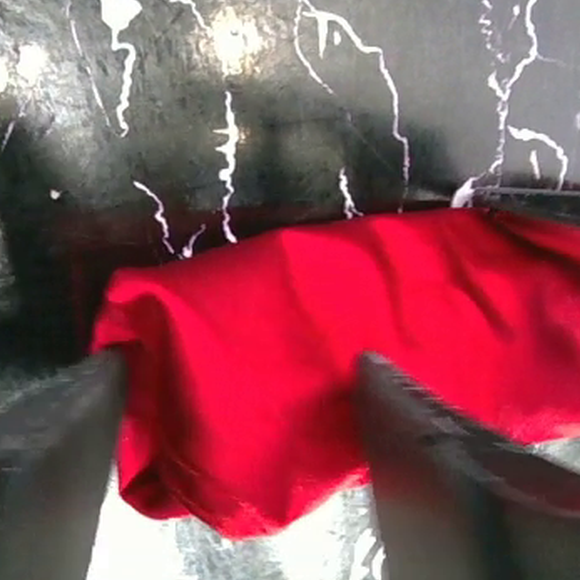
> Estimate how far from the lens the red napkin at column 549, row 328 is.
17.7 centimetres
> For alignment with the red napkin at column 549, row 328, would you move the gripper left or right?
right
